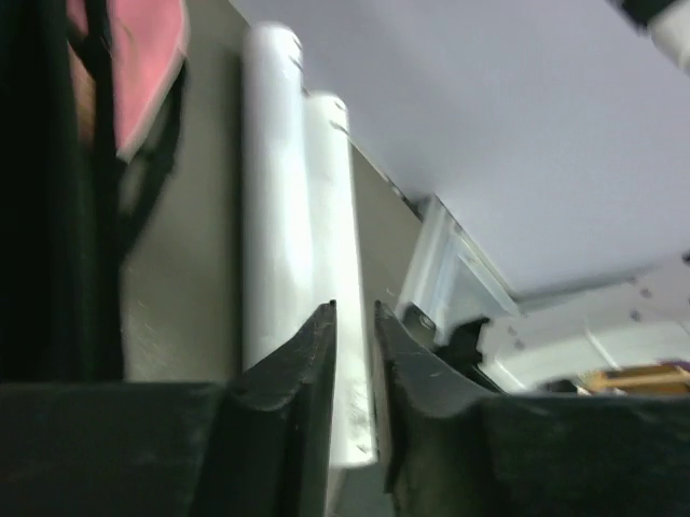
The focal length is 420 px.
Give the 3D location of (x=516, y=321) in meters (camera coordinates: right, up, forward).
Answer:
(0.163, -0.061, 0.411)

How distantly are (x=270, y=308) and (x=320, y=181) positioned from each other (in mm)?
153

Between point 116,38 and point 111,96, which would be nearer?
point 111,96

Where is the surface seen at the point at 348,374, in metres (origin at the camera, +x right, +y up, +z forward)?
(-0.002, -0.110, 0.403)

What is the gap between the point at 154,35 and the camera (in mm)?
396

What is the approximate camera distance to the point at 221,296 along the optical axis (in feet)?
1.304

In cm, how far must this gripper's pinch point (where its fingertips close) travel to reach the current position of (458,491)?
11.2

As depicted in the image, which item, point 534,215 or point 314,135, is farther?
point 534,215

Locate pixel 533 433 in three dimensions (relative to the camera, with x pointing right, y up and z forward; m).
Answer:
(0.014, -0.013, 0.032)

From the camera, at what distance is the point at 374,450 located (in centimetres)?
39.7

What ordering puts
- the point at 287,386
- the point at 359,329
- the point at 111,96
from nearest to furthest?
the point at 287,386, the point at 111,96, the point at 359,329

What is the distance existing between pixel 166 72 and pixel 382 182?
0.320 m

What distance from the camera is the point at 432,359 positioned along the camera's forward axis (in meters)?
0.095

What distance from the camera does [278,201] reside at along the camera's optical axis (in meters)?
0.405

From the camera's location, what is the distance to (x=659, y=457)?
3.0 cm

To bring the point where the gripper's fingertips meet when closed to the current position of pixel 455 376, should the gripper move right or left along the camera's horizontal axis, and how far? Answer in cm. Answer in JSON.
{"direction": "right", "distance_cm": 2.0}

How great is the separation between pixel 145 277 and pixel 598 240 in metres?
0.668

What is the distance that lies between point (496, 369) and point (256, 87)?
376 mm

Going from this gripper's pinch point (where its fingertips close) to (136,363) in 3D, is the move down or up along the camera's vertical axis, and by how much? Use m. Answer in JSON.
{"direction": "down", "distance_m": 0.063}

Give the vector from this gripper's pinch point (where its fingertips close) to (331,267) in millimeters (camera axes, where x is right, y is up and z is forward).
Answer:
(-20, 11, 278)

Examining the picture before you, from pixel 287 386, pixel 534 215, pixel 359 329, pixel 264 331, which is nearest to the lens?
pixel 287 386

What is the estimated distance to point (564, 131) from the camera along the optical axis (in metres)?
0.565

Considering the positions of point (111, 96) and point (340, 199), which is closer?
point (111, 96)

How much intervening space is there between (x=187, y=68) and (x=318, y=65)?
23.4 cm

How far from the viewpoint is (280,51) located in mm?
452

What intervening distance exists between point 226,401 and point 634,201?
0.722 meters

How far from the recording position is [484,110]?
57.9 cm
